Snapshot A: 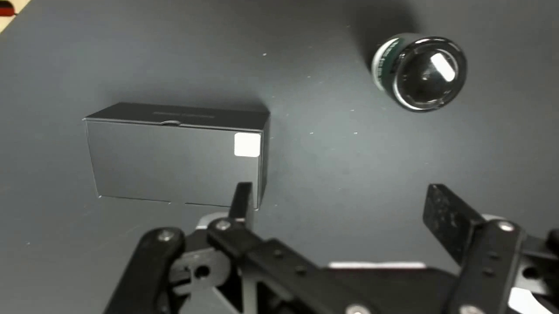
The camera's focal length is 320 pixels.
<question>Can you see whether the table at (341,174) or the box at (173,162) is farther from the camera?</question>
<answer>The table</answer>
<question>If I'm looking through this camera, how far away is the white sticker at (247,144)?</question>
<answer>35.0 cm</answer>
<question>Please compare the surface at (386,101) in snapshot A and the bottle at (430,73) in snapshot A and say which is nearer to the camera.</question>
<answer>The bottle at (430,73) in snapshot A</answer>
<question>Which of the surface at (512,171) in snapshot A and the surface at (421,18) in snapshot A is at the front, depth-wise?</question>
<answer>The surface at (421,18) in snapshot A</answer>
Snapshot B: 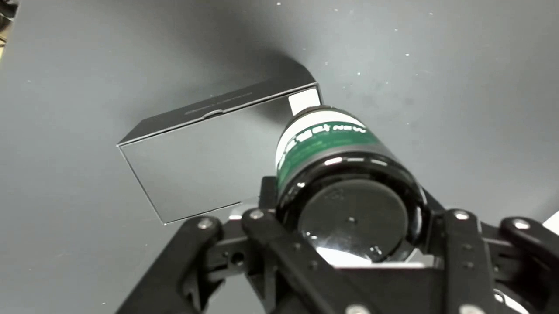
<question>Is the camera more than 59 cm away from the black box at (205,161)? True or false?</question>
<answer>False</answer>
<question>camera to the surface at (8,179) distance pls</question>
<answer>40.1 cm</answer>
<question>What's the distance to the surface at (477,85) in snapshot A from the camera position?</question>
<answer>38.2 cm</answer>
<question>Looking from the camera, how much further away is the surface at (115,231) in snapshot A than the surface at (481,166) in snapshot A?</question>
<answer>9.0 cm</answer>
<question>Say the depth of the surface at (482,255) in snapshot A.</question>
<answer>9.3 cm</answer>
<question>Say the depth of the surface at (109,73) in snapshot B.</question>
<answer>35.2 cm</answer>
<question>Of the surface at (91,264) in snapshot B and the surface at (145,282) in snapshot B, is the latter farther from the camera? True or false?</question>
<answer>False</answer>
